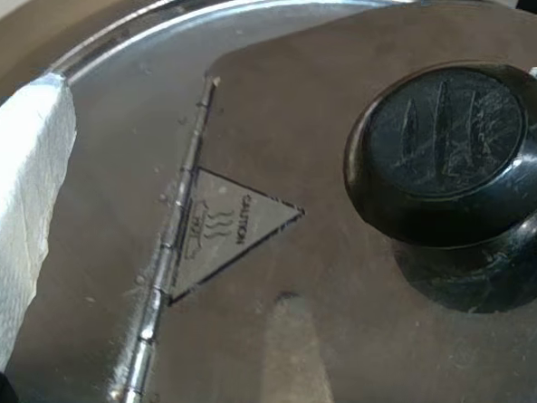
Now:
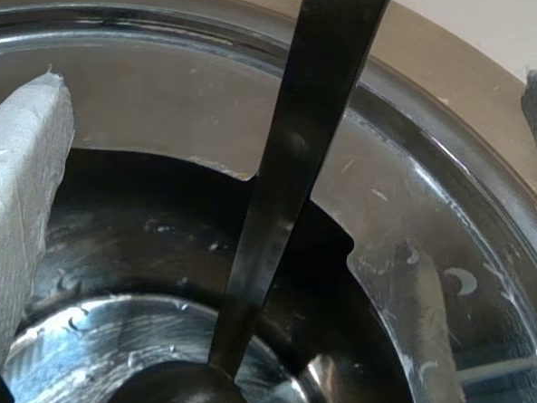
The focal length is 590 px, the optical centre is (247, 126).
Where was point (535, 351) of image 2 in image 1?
out of view
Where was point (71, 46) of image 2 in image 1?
[313, 4]
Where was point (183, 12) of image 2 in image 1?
out of view
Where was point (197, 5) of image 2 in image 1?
out of view
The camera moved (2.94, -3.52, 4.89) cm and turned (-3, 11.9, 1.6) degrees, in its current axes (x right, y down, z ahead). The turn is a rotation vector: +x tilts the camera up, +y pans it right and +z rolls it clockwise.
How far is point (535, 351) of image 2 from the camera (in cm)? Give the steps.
Same point in image 1: out of view, so can't triangulate
Depth by eye ≈ 13.7 cm
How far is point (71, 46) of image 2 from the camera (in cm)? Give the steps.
Same point in image 1: (313, 4)
Lens distortion: small
Without the rotation = (313, 4) rotated by (3, -11.9, -1.6) degrees = (186, -29)
Disparity in x = 186 - 71 = 115 px
Pixels from centre = 186 - 247 = -61 px
Depth = (focal length × move right - pixels from centre × move ahead) / disparity = (590 × 2.94 - (-61) × 4.89) / 115 = (1734.6 - (-298.29)) / 115 = 2032.89 / 115 = 17.7 cm
